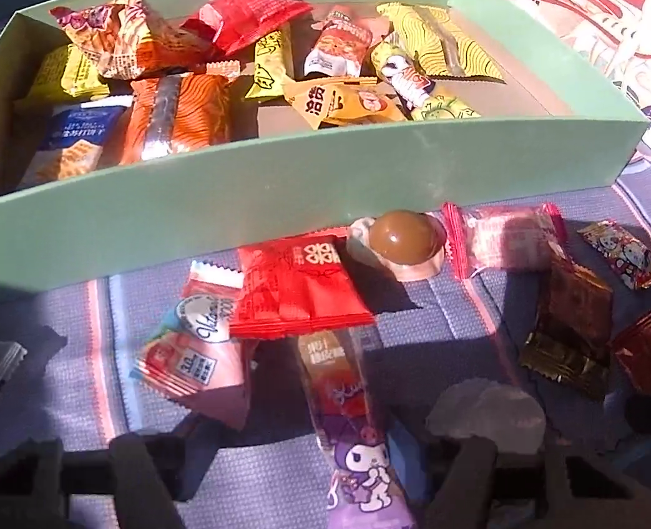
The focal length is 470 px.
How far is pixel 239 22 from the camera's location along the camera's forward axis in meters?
0.28

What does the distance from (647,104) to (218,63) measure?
0.34m

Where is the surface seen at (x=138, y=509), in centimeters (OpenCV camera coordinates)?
(-3.0, 4.0, 6.3)

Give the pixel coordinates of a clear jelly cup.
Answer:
(486, 415)

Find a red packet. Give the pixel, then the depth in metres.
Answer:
(296, 287), 0.163 metres

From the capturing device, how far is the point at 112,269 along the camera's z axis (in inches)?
7.31

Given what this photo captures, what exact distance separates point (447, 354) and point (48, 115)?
10.52 inches

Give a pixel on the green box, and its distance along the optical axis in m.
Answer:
[271,194], 0.184 m

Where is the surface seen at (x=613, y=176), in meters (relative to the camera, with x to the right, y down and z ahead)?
(0.189, -0.061, 0.260)

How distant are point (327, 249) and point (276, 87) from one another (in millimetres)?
131

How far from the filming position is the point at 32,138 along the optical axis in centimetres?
23.8

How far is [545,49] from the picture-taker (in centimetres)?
29.2

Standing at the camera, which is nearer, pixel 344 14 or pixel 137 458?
pixel 137 458

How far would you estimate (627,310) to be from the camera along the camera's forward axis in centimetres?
20.7

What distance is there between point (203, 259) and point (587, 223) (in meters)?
0.21

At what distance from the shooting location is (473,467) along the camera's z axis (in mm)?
81

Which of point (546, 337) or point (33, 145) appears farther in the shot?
point (33, 145)

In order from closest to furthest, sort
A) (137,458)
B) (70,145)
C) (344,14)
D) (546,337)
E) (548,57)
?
(137,458) → (546,337) → (70,145) → (548,57) → (344,14)

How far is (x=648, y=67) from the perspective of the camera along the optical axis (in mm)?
289

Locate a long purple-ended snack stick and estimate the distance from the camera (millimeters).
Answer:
(352,431), 149 millimeters

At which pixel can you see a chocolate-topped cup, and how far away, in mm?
[399, 241], 202 mm

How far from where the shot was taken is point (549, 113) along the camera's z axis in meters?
0.31
